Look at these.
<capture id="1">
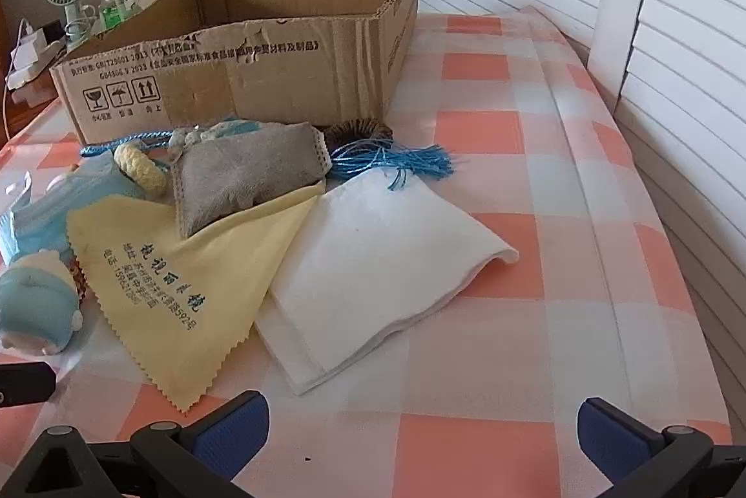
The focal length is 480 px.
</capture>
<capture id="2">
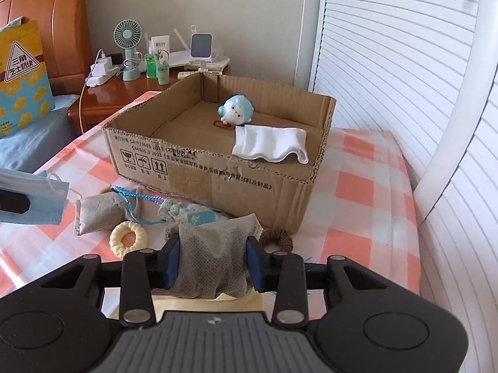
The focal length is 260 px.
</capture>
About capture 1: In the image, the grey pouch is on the left.
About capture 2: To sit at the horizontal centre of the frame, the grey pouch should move right.
